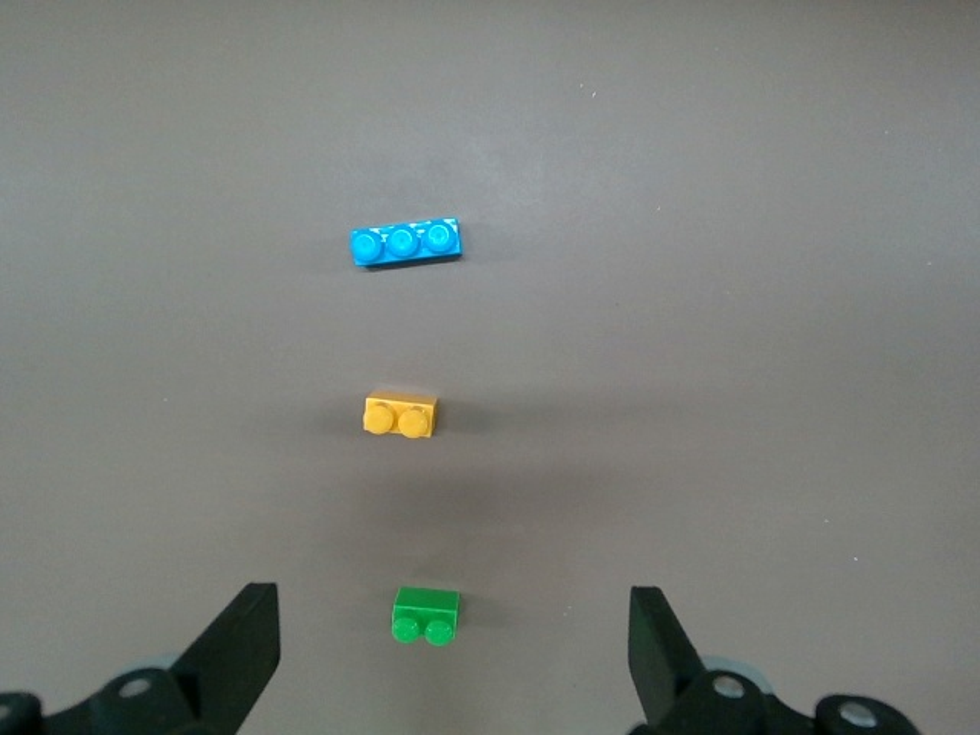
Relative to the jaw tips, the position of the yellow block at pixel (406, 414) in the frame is higher.
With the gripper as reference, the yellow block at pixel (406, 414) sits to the left.
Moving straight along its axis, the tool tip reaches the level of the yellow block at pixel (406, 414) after 37 cm.
